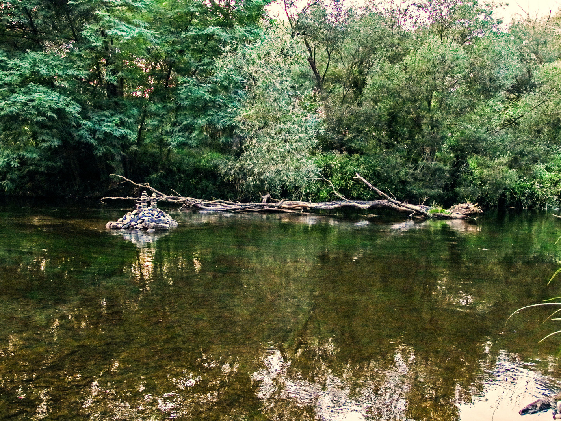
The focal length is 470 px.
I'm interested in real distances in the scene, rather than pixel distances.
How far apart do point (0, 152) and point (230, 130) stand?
1035 cm

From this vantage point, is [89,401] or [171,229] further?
[171,229]

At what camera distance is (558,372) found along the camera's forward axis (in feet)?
13.9

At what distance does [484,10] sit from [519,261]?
22.5 metres

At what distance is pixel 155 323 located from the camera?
5.43 metres

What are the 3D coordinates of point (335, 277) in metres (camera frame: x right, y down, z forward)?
(0.94, 1.15, 7.97)

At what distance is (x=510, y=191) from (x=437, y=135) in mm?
6362

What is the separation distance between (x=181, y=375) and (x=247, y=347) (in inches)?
33.3

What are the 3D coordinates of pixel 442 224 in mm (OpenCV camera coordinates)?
(5888, 523, 16877)

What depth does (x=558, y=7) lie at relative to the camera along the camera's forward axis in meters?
38.5

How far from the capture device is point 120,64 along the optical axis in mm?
22481

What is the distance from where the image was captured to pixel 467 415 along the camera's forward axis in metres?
3.53

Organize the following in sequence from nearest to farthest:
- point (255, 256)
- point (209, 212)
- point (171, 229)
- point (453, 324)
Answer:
point (453, 324) → point (255, 256) → point (171, 229) → point (209, 212)

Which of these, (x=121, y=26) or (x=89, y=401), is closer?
(x=89, y=401)

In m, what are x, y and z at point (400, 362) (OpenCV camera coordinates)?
(1.13, 1.44, 4.39)

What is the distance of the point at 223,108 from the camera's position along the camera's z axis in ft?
77.2

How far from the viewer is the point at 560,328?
18.3 ft

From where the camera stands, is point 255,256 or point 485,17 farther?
point 485,17

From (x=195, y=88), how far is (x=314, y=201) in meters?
8.18

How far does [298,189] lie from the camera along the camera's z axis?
23.6 m

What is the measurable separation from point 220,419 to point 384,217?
16.8 metres

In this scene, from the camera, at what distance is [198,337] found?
5.01 meters

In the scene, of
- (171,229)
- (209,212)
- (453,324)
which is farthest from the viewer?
(209,212)
